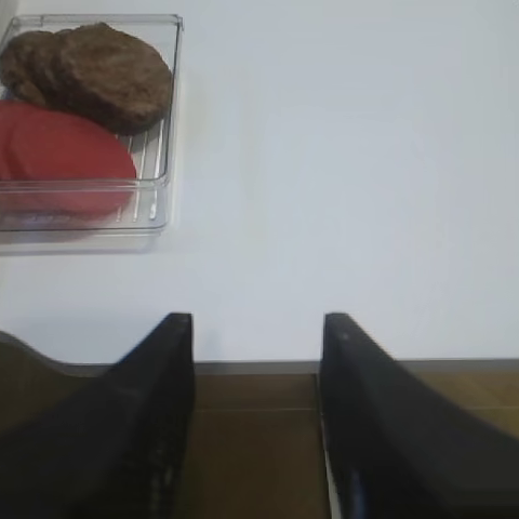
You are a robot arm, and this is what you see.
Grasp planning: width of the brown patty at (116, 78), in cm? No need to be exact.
8 centimeters
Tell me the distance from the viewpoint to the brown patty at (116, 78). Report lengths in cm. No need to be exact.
38 centimeters
